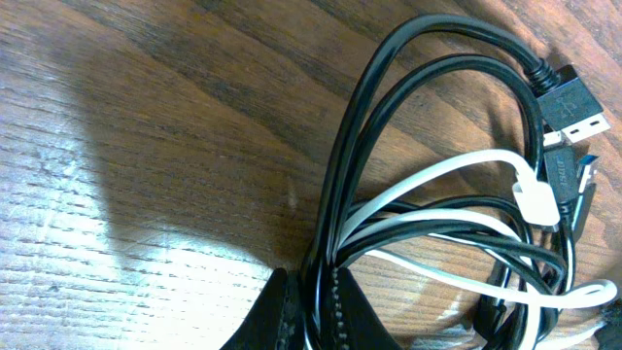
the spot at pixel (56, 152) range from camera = 7cm
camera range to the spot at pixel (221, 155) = 8cm
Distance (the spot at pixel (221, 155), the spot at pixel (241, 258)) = 3cm
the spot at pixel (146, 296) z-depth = 9cm
